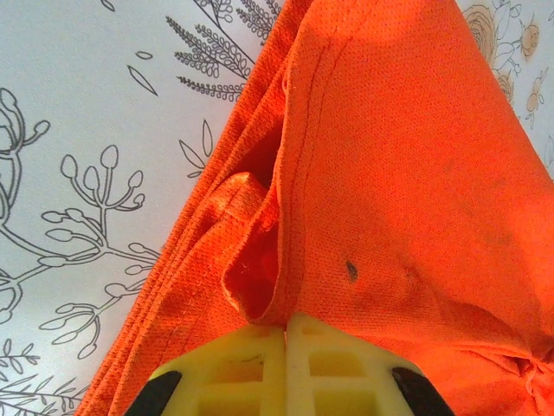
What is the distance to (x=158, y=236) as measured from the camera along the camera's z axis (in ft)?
0.324

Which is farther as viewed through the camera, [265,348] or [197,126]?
[197,126]

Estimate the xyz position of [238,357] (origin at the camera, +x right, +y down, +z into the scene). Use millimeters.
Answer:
(-9, 32, 72)

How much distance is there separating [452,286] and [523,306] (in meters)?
0.125

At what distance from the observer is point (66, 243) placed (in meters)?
0.086

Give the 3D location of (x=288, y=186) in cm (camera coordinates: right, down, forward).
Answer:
(0.2, -0.6, 9.6)

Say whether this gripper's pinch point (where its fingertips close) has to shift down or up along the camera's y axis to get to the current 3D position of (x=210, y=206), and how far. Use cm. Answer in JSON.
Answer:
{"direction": "up", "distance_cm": 3.5}

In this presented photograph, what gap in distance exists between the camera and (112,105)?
3.30 inches

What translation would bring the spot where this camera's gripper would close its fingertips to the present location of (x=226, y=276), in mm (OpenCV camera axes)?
(-17, -15, 1)

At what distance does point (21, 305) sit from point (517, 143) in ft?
0.741

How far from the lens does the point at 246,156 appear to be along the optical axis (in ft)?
0.330

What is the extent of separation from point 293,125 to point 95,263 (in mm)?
66

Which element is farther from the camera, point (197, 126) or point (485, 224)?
point (485, 224)

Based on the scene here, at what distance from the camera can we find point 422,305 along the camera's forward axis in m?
0.166

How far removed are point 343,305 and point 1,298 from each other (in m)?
0.104

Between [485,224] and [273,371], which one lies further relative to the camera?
[485,224]

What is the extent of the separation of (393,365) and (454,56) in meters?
0.122

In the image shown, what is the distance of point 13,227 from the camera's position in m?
0.079

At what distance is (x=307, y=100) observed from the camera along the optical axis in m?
0.100

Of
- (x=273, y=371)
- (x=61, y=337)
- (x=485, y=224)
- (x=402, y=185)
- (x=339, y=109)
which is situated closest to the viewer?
(x=273, y=371)

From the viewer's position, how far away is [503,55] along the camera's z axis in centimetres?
17.7

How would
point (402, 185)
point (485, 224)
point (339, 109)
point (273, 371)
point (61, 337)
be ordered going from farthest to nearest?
point (485, 224) → point (402, 185) → point (339, 109) → point (61, 337) → point (273, 371)

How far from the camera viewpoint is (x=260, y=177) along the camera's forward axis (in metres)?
0.103

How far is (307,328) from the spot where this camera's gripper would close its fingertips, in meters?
0.014

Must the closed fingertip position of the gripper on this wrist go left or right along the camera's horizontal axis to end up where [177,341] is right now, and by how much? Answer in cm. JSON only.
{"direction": "left", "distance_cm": 3.2}

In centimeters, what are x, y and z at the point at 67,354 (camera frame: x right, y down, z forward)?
(-5.9, 4.1, 9.3)

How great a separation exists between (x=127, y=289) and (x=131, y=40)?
0.067 meters
